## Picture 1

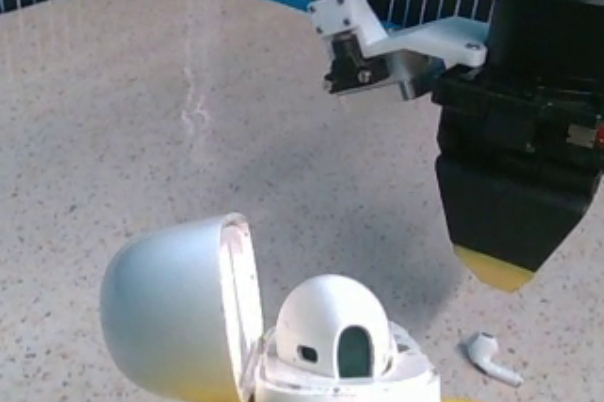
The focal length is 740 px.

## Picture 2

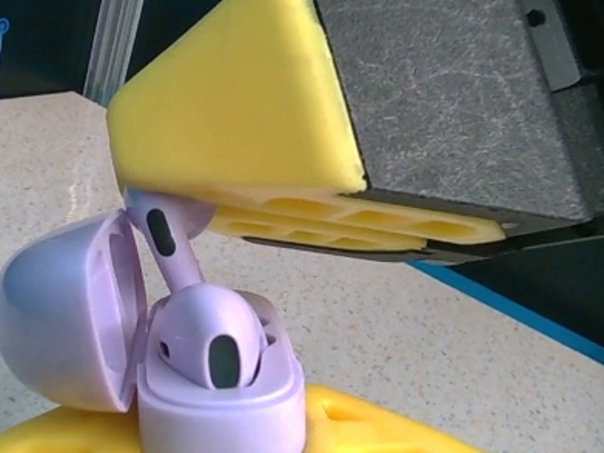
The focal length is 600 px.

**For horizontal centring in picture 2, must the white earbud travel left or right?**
right

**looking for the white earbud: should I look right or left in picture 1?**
right

